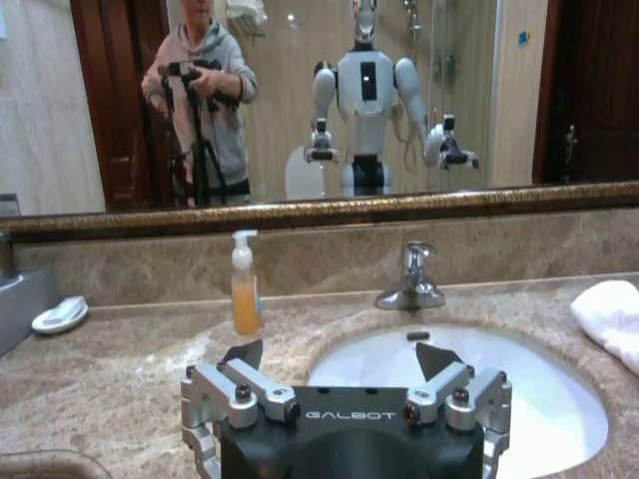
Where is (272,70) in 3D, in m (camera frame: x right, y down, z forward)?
(-0.389, -0.959, 2.384)

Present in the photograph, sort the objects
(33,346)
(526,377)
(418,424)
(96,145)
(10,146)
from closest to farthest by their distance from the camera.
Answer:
(418,424)
(526,377)
(33,346)
(10,146)
(96,145)

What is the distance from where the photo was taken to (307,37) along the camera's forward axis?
7.713ft

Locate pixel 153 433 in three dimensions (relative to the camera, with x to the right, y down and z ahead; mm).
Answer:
(-196, 164, 365)

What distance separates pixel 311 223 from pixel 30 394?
0.45 meters

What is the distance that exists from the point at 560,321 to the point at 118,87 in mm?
1802

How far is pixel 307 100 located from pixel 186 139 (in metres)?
1.23

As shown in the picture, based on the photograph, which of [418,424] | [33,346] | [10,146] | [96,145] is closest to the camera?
[418,424]

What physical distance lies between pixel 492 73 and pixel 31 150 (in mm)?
2106

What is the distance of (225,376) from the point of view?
126 millimetres

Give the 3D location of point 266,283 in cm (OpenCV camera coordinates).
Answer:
(-11.4, 6.1, 62.9)

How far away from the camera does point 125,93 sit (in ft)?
4.99

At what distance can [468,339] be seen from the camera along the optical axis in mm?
521

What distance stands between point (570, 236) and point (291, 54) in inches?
85.10

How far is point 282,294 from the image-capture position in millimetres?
633

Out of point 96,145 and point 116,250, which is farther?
point 96,145

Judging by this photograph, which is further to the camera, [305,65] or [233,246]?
[305,65]

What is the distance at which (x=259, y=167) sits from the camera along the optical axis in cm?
245.7

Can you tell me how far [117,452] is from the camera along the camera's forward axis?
1.130 feet

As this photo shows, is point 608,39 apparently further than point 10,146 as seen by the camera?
Yes

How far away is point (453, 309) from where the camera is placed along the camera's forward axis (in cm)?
56.1

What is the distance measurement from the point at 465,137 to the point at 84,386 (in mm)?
2246

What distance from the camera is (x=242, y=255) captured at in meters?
0.53
